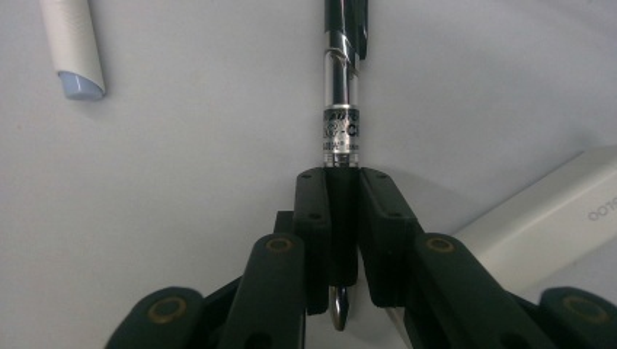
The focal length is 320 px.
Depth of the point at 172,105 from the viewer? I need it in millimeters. 111
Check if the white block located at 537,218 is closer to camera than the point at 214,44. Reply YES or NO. YES
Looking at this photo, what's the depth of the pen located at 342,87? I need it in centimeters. 9.0
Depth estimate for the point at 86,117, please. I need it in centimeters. 11.1
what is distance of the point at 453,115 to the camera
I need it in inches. 4.3
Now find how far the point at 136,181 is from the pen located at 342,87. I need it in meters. 0.078
